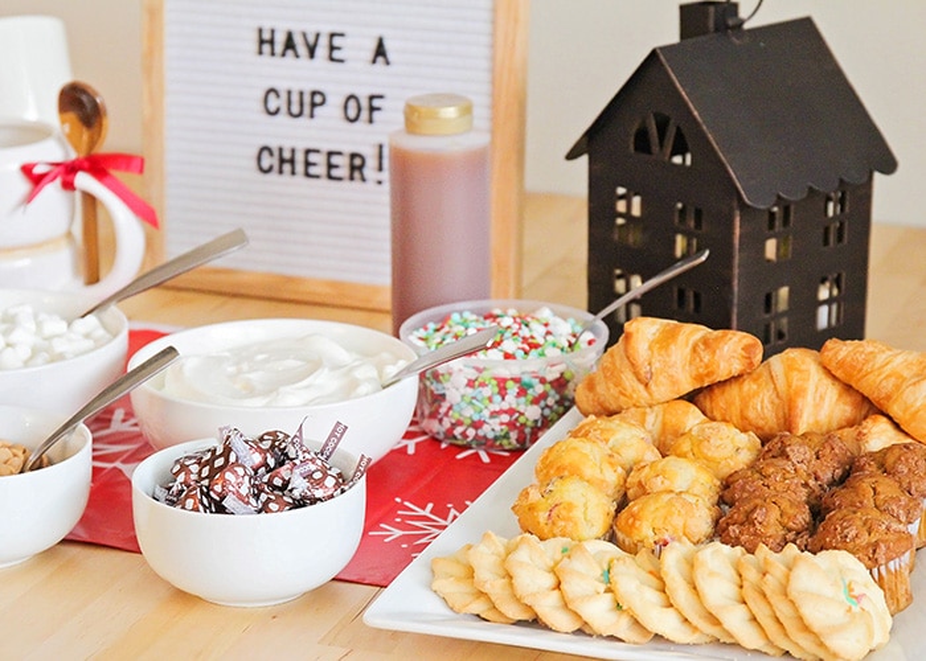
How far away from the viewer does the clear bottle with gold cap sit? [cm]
About 147 centimetres
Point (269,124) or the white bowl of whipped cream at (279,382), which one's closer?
The white bowl of whipped cream at (279,382)
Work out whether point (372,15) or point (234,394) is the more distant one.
Point (372,15)
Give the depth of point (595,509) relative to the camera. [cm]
About 120 centimetres
